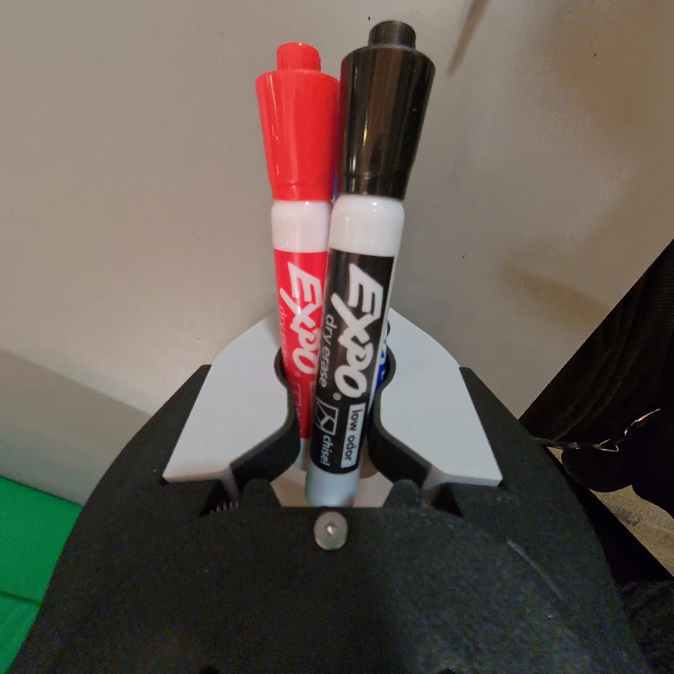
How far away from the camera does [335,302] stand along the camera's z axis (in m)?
0.07

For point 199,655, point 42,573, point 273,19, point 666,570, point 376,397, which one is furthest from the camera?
point 666,570

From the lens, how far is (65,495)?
18.2 cm

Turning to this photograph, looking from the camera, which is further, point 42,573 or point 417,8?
point 42,573

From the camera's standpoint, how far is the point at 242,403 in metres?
0.08

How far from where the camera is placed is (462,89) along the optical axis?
11.4cm

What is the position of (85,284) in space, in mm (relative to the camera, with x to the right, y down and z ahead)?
(-121, -25, 136)

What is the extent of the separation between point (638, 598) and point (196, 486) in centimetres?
32.1

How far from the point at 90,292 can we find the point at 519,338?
0.722 ft

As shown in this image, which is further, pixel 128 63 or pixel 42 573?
pixel 42 573

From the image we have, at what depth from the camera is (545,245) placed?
13.8 centimetres

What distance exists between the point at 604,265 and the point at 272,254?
0.536 feet

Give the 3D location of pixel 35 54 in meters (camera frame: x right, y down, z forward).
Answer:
(-0.112, -0.105, 0.105)

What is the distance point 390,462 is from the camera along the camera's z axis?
0.235 feet

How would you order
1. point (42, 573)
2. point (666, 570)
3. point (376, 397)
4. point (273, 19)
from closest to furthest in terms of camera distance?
point (376, 397) → point (273, 19) → point (42, 573) → point (666, 570)

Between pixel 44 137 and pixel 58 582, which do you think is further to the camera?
pixel 44 137

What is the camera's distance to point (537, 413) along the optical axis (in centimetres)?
25.6

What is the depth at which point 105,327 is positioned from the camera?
14.4 cm

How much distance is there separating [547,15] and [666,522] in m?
1.76

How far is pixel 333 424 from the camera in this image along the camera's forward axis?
0.08m

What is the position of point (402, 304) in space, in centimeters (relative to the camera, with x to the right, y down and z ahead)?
(3.4, -1.6, 14.6)

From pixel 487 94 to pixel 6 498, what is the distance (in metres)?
0.32

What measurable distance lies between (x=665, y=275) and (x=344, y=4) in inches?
10.33
